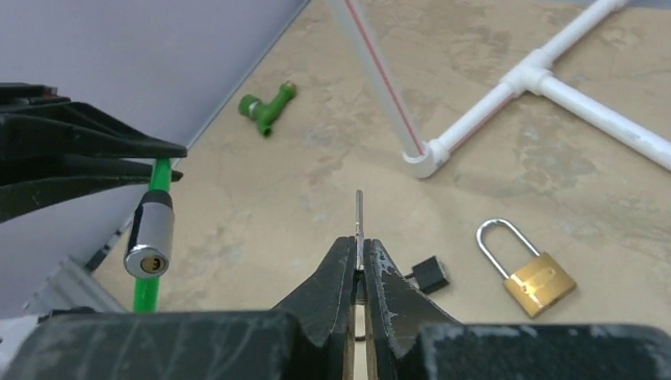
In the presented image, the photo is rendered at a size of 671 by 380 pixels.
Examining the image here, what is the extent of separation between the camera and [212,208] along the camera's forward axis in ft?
2.36

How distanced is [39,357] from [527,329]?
0.04 meters

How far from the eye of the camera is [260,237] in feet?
2.12

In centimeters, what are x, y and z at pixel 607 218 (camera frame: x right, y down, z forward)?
(28.8, 3.0, 46.0)

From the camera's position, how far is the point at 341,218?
606 millimetres

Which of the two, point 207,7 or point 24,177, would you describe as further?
point 207,7

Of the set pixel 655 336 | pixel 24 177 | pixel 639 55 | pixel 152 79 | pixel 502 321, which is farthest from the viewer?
pixel 152 79

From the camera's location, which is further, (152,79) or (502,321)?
(152,79)

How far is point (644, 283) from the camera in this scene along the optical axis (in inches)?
16.39

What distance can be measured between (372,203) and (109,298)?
435 millimetres

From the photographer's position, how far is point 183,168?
0.80 m

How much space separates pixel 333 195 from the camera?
63.2 cm

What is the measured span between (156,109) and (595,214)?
72.2 centimetres

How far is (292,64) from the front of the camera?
82.2 centimetres

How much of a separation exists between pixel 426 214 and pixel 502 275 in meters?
0.12

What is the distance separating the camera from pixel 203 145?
2.658ft

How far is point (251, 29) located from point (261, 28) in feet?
0.09

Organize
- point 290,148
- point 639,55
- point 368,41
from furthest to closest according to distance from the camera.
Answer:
point 290,148 > point 639,55 > point 368,41

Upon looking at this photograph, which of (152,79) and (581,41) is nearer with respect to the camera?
(581,41)

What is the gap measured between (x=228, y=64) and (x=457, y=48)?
0.46 meters

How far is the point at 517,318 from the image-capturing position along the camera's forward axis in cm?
45.2

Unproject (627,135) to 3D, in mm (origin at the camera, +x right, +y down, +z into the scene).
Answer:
(321, -59, 469)

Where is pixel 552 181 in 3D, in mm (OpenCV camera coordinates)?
(252, -9, 506)
